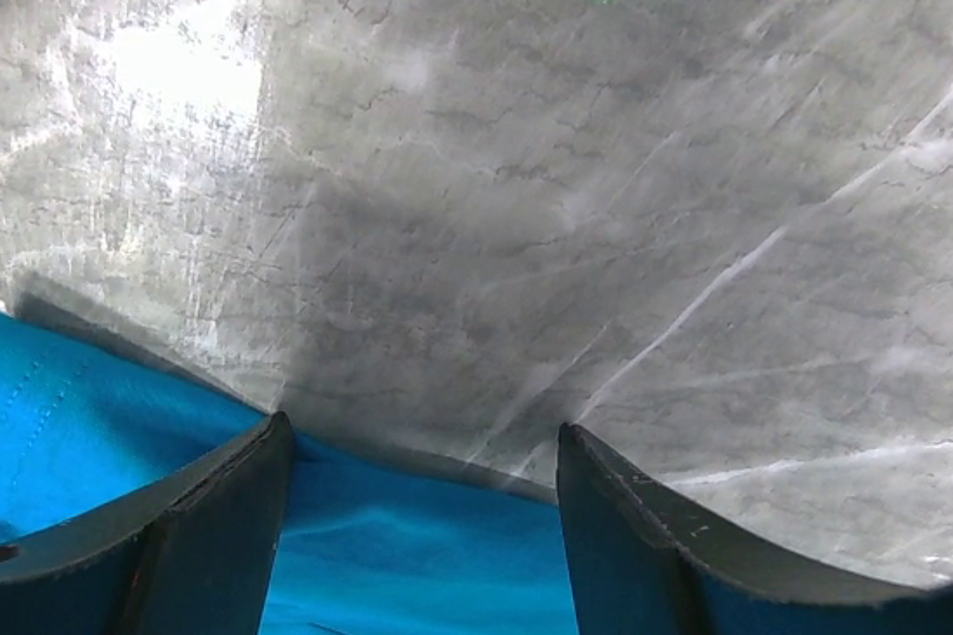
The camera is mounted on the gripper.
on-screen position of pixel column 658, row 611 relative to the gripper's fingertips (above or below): Below.
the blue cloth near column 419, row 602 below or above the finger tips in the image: Below.
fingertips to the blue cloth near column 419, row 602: 5.8 cm.
